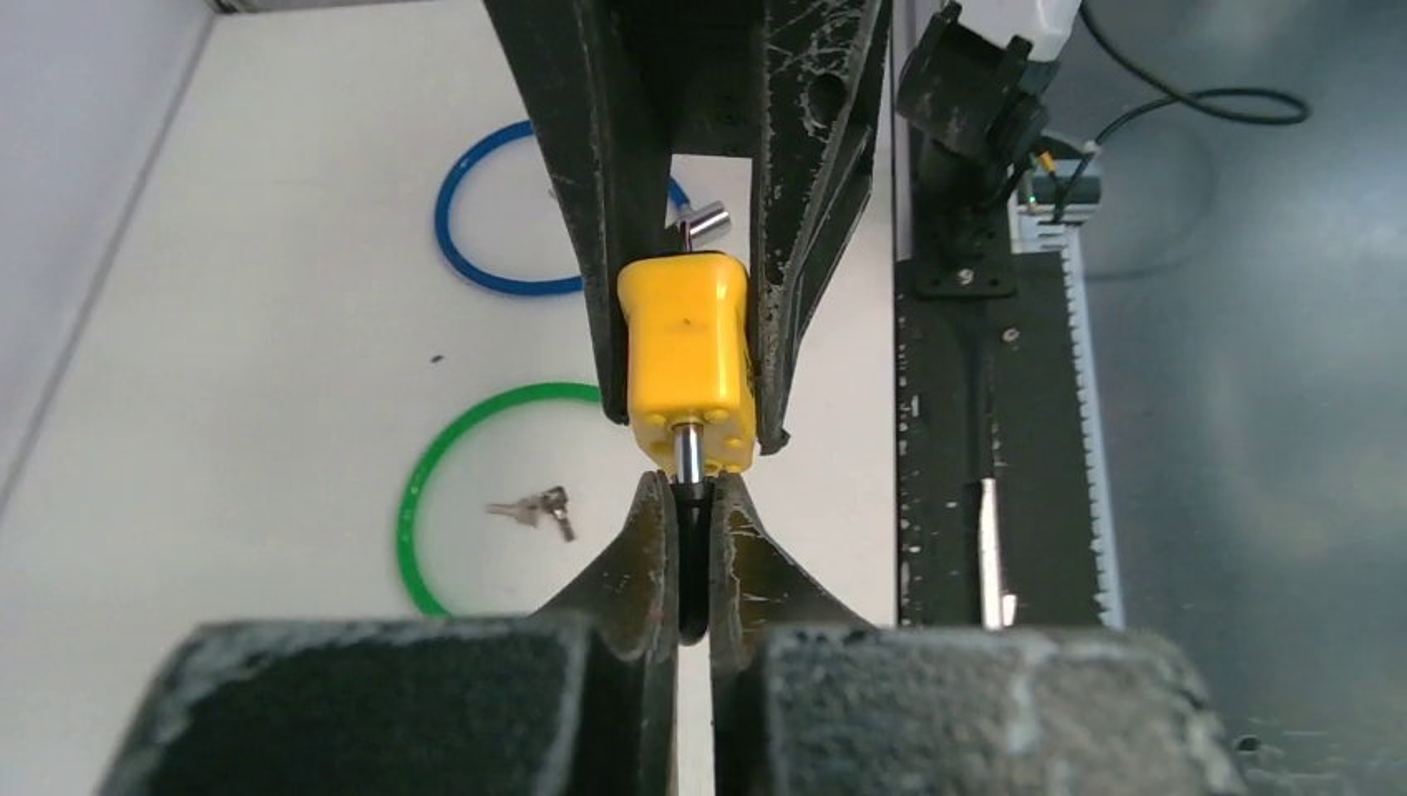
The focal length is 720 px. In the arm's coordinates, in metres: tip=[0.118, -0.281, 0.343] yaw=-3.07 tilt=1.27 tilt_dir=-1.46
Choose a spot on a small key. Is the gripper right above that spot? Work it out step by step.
Small key: at (555, 498)
Where the gripper would land: (778, 623)
Gap right in the image ≈ -0.154 m
Gap up in the image ≈ 0.088 m
Image right, in the arm's axes = (cos(yaw), sin(yaw)) = (cos(-3.07), sin(-3.07)) = (-0.997, -0.072)
Image up, in the arm's axes = (-sin(yaw), cos(yaw)) = (0.072, -0.997)
Move = gap right * image right + gap up * image up = -0.154 * (-0.997, -0.072) + 0.088 * (0.072, -0.997) = (0.160, -0.077) m
Target = tip + move = (0.118, -0.281) + (0.160, -0.077) = (0.278, -0.358) m
Distance to move = sqrt(0.160^2 + (-0.077)^2) = 0.178 m
Lined up (within 0.02 m)? 0.178 >= 0.02, so no
